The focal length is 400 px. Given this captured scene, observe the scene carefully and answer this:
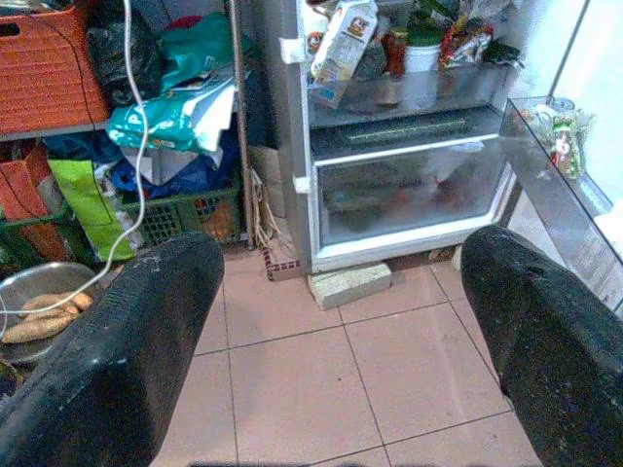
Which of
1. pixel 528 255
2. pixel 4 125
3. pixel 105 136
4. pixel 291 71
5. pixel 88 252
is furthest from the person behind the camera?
pixel 88 252

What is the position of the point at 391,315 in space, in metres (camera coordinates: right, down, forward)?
(0.184, 0.207, 0.970)

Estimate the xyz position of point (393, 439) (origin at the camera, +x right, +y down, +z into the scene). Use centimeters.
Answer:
(15.4, 41.6, 78.6)

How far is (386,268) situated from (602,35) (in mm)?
620

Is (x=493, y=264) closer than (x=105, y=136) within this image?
Yes

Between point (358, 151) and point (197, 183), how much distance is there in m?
0.396

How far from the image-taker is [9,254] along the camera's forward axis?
37.83 inches

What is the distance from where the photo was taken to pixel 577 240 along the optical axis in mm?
584

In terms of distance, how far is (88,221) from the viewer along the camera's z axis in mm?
964

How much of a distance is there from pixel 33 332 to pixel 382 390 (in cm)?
83.2

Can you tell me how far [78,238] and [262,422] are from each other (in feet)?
2.096

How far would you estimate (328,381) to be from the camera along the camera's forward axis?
865 mm

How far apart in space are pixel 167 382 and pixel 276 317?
0.931 m

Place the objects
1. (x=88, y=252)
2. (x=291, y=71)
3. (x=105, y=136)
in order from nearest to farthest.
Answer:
(x=291, y=71) → (x=105, y=136) → (x=88, y=252)

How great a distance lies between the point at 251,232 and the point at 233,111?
0.341m

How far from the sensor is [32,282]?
3.235 ft

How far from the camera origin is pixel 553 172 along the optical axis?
25.15 inches

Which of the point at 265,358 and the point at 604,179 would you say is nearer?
the point at 604,179

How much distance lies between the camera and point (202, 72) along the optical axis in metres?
0.860

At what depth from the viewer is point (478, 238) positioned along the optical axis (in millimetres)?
96

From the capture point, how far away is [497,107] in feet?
3.013

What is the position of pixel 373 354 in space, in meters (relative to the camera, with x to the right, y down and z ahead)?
(0.129, 0.282, 0.904)
